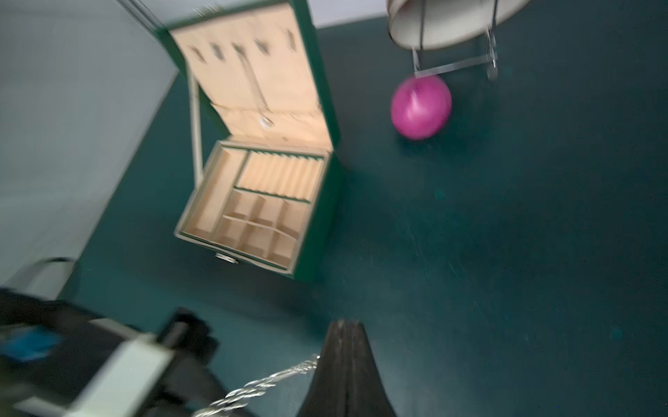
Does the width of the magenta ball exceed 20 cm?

No

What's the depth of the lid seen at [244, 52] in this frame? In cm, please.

30.8 cm

